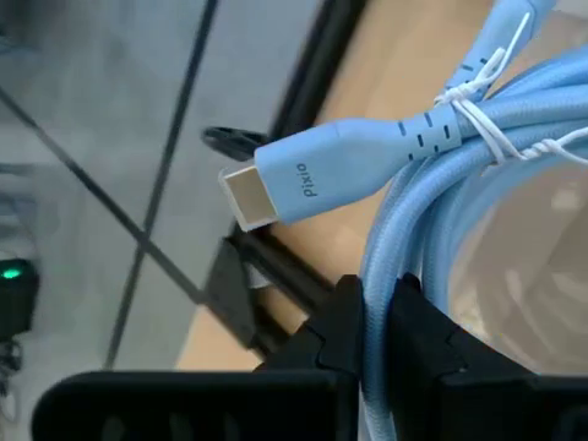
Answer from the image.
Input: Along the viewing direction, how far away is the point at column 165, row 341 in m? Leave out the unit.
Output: 1.88
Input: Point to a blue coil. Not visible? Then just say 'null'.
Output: column 546, row 135
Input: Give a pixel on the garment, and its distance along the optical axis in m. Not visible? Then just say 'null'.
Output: null
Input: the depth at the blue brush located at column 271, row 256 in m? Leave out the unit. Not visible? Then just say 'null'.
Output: null
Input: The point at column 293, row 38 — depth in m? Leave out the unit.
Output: 1.34
